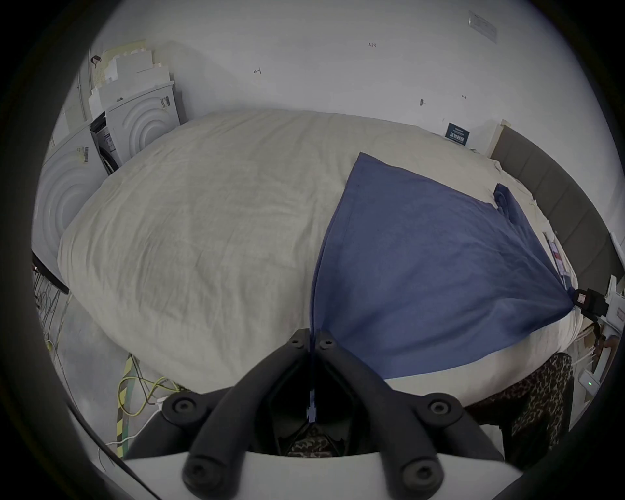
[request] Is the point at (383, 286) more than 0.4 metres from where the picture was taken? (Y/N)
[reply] N
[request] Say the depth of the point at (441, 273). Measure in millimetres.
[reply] 219
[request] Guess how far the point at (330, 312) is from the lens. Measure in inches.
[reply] 7.4
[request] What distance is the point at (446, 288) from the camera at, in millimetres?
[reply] 205
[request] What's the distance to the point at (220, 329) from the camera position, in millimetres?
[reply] 172
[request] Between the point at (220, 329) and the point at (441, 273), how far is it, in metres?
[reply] 0.290
